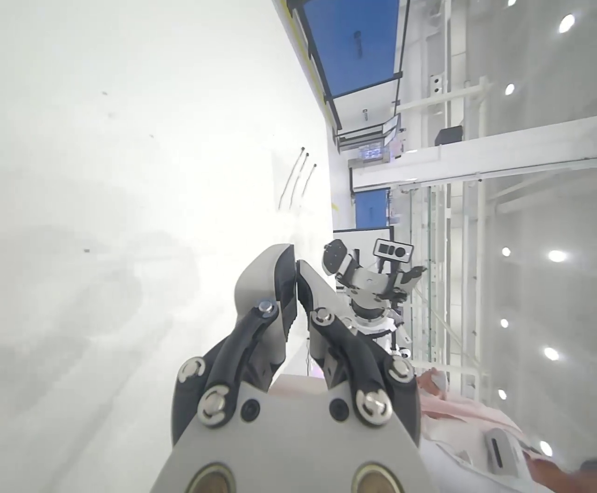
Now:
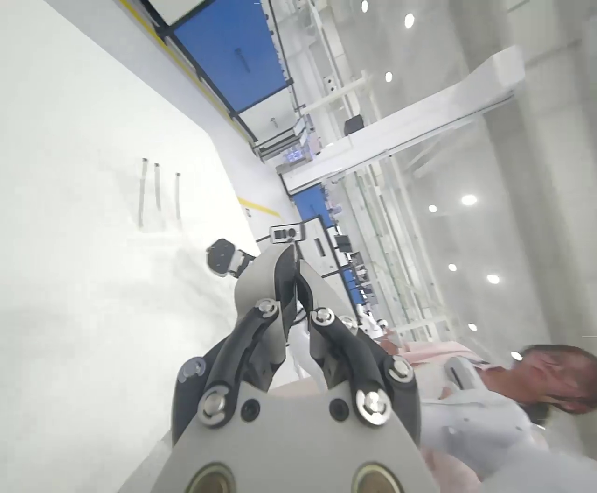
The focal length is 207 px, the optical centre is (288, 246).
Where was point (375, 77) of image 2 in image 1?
[494, 87]
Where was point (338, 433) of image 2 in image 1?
on the gripper
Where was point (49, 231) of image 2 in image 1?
[245, 205]
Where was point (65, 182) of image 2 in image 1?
[256, 163]
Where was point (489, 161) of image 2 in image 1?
out of view
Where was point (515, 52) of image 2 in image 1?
out of view
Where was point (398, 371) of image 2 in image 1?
on the gripper
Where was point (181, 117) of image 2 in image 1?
[311, 104]
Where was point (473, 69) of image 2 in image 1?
out of view
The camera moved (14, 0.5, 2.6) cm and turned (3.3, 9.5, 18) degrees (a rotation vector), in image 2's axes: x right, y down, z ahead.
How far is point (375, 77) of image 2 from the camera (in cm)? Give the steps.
Match in image 1: (494, 87)
Lens distortion: small
With the camera's turn undone = (494, 87) rotated by (-3.3, -9.5, -18) degrees = (383, 79)
Parallax in x = 383 - 375 = 8 px, too small to triangulate
Depth: about 352.7 cm
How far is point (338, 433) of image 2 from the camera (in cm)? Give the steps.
Match in image 1: it moves with the camera, so can't triangulate
Depth: about 5.1 cm
